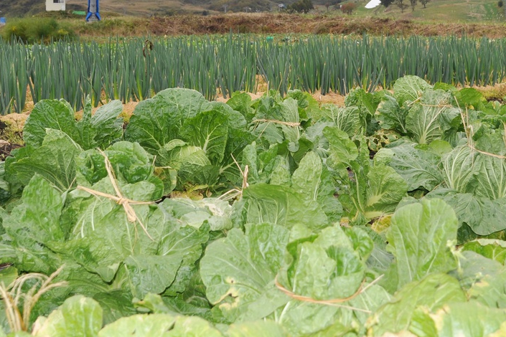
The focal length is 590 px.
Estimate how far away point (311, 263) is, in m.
1.000
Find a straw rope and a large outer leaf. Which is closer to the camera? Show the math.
Straw rope: pixel (329, 301), depth ≈ 97.6 cm
Large outer leaf: pixel (147, 249), depth ≈ 129.8 cm
Comparison: 97.6 < 129.8
Answer: straw rope
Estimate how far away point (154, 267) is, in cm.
120.8
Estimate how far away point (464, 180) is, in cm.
186.5
